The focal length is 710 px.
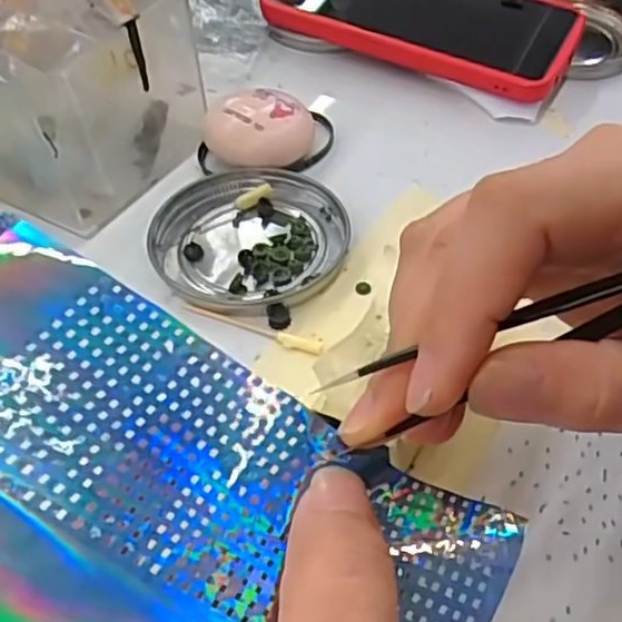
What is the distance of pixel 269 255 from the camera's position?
304mm

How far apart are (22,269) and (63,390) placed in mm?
27

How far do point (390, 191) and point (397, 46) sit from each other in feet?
0.297

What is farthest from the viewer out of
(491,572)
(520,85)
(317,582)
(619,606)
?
(520,85)

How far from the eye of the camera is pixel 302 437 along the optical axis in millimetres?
153

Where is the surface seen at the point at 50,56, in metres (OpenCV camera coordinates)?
(-0.106, -0.106, 0.336)

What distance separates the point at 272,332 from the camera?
11.03 inches

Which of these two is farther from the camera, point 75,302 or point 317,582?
point 75,302

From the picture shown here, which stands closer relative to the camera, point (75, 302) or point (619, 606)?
point (75, 302)

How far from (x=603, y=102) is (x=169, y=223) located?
0.235m

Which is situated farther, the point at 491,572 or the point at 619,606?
the point at 619,606

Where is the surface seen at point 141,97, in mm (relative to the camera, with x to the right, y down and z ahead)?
(-65, -86, 317)

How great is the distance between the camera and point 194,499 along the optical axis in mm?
142

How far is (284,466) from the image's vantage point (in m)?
0.151

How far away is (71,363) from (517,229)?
3.51 inches

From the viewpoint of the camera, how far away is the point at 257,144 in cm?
36.5

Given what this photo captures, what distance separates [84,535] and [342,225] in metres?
0.211

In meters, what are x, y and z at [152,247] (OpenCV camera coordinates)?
(-0.061, -0.024, 0.312)

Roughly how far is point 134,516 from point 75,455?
0.60 inches

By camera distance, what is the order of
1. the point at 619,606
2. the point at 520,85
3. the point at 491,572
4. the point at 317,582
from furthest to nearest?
the point at 520,85, the point at 619,606, the point at 491,572, the point at 317,582

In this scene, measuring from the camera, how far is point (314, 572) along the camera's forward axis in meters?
0.121

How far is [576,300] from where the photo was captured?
0.141 meters

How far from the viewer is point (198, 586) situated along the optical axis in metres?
0.129
